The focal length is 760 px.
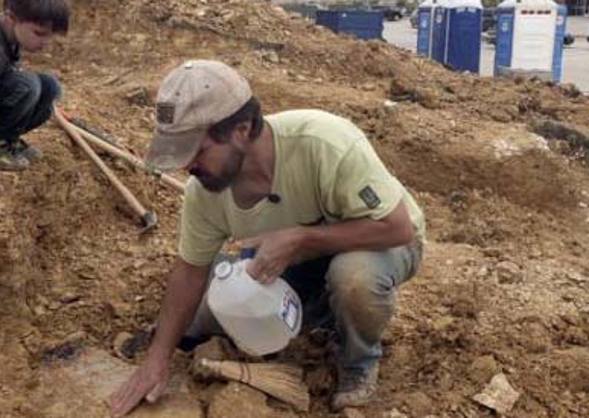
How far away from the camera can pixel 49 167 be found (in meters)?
4.09

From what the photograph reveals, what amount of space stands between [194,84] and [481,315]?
78.0 inches

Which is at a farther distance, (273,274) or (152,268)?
(152,268)

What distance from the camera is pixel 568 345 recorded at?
3370mm

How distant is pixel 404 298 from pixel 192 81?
6.25 ft

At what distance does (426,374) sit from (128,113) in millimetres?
3641

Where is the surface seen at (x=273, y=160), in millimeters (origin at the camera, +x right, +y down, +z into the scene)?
(-68, -157, 2464)

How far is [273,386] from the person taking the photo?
2.72 meters

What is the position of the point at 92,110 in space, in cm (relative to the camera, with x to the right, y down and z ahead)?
(-148, -72, 563)

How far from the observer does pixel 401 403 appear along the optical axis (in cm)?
282

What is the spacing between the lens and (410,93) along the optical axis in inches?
295

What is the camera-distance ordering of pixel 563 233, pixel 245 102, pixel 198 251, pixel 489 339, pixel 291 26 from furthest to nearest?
pixel 291 26
pixel 563 233
pixel 489 339
pixel 198 251
pixel 245 102

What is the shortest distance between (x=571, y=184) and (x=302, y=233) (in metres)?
4.20

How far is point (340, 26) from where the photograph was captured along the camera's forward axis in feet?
43.7

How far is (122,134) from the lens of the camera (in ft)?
17.4

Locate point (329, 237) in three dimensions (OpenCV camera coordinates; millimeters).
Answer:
(113, 93, 2455)

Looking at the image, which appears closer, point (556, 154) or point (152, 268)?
point (152, 268)

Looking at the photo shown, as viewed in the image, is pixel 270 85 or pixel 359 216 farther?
pixel 270 85

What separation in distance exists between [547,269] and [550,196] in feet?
5.75

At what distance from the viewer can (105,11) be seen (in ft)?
25.8

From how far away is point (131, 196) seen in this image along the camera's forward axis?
431cm

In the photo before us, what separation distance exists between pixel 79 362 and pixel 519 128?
15.8 feet

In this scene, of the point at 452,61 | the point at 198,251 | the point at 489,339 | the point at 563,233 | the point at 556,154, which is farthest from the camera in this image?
the point at 452,61
